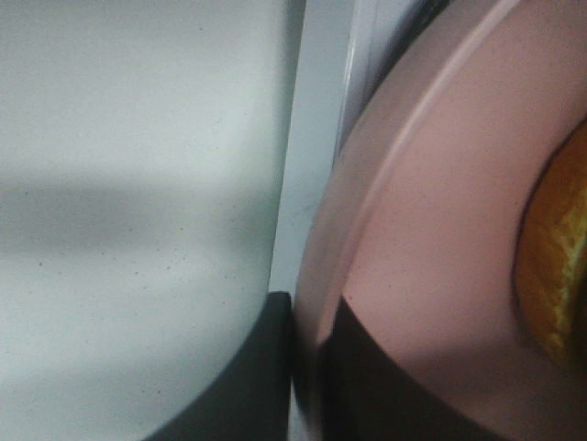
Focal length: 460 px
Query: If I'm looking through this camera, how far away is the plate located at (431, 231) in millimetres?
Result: about 127 mm
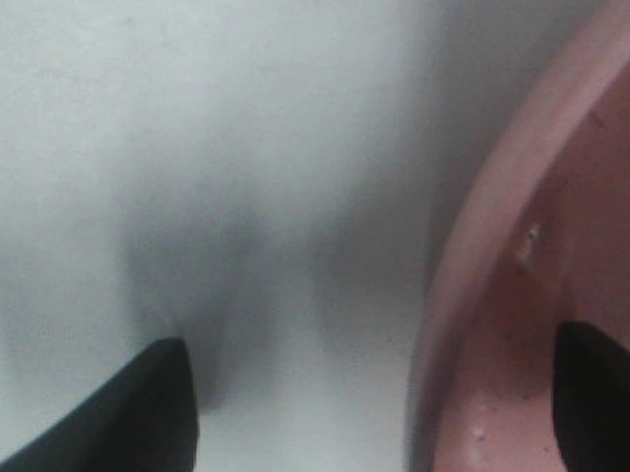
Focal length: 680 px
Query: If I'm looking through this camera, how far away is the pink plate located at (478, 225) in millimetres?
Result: about 116 mm
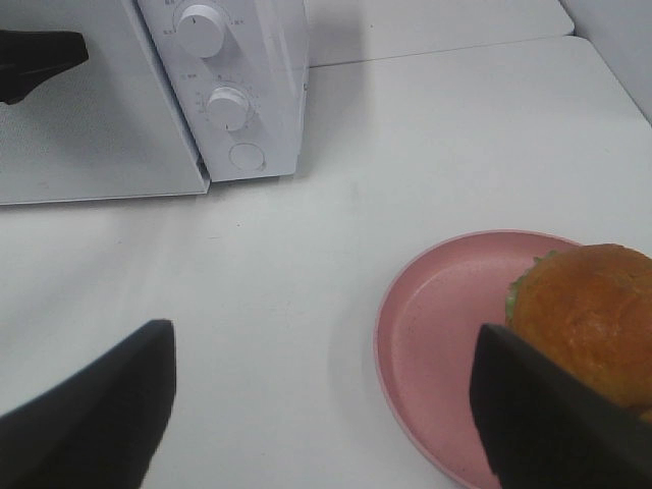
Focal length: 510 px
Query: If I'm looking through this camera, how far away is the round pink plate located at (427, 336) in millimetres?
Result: about 385 mm
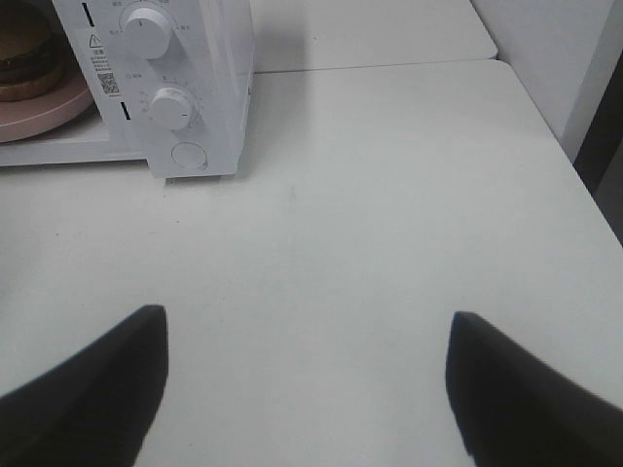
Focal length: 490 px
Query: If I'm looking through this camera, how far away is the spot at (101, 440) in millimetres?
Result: about 82 mm
